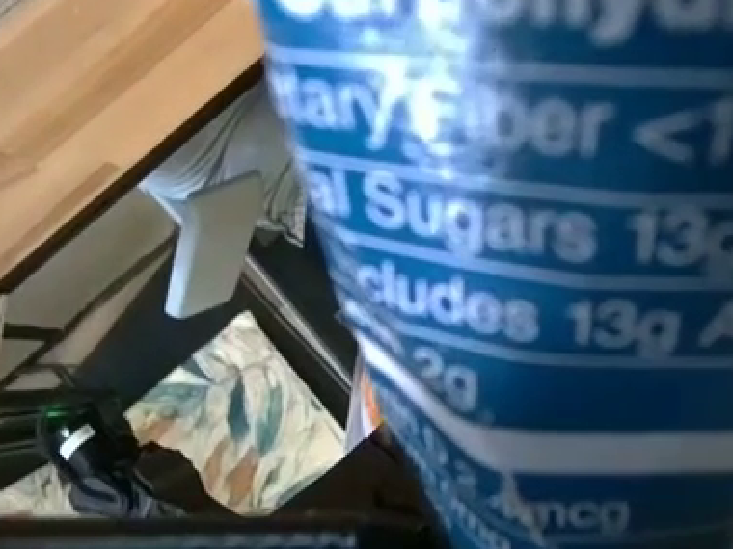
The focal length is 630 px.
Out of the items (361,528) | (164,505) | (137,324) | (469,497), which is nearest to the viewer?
(361,528)

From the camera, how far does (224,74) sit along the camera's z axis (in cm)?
46.5

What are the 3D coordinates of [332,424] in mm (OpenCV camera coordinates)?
(-106, 509, 2160)

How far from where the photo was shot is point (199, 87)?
1.513 ft

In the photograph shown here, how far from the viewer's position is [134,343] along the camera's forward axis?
240.5cm

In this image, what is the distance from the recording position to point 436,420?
0.197 feet

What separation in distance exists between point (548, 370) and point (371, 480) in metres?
0.02

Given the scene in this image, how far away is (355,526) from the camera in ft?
0.12

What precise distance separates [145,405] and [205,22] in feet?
7.18

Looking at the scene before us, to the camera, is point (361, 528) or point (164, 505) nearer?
point (361, 528)

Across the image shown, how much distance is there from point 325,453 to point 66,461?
1512mm

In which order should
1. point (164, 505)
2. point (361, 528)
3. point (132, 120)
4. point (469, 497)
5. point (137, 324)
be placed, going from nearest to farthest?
point (361, 528) < point (469, 497) < point (132, 120) < point (164, 505) < point (137, 324)

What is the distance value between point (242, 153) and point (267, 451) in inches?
66.47

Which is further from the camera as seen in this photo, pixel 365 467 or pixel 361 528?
pixel 365 467

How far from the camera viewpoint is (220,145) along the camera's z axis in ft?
2.37

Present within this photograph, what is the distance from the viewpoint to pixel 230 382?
2.29 m

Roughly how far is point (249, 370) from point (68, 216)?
6.004ft

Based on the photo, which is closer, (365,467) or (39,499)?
(365,467)

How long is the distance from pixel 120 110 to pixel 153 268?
6.499 ft

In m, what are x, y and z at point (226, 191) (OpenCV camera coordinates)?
(-0.159, -0.097, 0.764)

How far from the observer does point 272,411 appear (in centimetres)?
224.3

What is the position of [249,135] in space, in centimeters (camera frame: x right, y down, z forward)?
(-12.8, -15.7, 73.6)

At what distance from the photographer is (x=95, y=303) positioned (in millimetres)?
2261
